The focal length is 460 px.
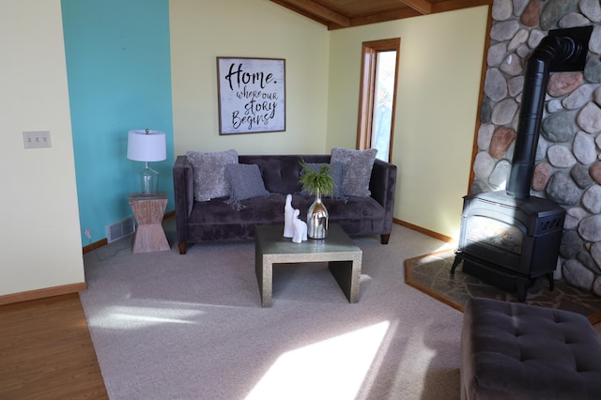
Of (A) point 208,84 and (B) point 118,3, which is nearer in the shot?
(B) point 118,3

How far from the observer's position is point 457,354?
8.89ft

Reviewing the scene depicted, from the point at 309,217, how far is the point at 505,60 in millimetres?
2242

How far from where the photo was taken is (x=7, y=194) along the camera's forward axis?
3.05m

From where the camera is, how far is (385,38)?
521 centimetres

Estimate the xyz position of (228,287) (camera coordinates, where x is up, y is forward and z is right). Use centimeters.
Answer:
(-67, 353, -55)

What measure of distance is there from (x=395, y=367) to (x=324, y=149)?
4.29 metres

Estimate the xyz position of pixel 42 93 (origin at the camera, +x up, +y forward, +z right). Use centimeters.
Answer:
(70, 302, -169)

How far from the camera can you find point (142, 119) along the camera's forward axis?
15.6ft

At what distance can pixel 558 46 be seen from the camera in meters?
3.40

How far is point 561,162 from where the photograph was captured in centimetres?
365

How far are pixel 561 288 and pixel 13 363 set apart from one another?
381cm

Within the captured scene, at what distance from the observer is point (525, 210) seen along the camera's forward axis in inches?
129

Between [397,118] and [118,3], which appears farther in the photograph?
[397,118]

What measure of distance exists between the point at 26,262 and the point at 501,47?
4139 millimetres

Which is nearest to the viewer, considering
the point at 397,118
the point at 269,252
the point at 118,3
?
the point at 269,252

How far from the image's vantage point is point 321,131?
646cm

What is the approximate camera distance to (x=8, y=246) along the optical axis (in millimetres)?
3135

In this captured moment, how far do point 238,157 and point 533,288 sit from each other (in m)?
2.96

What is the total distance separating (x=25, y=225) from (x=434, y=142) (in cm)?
374

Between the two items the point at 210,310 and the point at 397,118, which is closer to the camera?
the point at 210,310

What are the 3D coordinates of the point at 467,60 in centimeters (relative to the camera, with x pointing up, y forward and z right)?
(132, 434, 157)

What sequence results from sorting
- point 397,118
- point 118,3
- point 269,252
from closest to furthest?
point 269,252 < point 118,3 < point 397,118
